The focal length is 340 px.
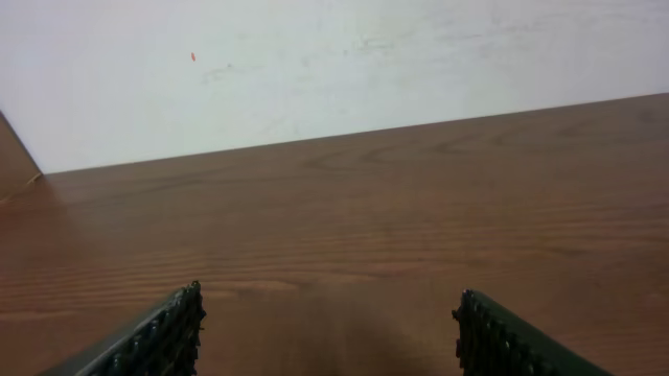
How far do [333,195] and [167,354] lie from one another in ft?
1.240

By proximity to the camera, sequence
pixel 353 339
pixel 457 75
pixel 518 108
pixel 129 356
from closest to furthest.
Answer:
pixel 129 356 < pixel 353 339 < pixel 457 75 < pixel 518 108

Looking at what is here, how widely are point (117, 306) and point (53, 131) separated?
438mm

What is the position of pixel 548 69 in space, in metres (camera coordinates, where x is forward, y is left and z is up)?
(0.587, -0.368, 0.208)

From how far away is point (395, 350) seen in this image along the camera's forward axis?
0.257m

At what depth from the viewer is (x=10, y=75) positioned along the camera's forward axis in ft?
1.764

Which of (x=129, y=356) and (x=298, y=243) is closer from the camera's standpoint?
(x=129, y=356)

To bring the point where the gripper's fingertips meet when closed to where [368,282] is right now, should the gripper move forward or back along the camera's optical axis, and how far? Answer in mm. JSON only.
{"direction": "forward", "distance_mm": 223}

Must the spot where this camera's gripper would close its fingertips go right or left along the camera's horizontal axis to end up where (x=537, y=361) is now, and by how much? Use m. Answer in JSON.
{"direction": "right", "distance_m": 0.037}

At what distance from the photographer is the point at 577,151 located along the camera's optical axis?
1.561 feet

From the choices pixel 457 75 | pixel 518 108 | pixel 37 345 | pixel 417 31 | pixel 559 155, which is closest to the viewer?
pixel 37 345

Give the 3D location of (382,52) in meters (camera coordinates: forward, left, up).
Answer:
(0.550, -0.072, 0.221)

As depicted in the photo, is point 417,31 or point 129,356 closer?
point 129,356

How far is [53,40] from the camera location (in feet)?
1.687

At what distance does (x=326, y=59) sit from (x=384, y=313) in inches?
16.32

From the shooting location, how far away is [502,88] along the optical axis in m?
0.599

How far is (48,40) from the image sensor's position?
0.514 metres

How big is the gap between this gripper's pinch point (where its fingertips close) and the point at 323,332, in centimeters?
20.1

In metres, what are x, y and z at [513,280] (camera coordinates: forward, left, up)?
(0.300, -0.156, -0.082)

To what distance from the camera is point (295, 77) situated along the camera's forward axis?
1.843 feet

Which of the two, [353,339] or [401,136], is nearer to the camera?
[353,339]

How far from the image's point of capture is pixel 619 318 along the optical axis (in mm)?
257

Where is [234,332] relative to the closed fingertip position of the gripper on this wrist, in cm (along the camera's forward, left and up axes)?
(19.2, 8.6, -8.9)

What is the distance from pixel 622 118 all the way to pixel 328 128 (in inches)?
19.14

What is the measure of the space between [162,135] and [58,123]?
0.174 m

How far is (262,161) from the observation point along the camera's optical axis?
0.567 m

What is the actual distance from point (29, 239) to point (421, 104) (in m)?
0.618
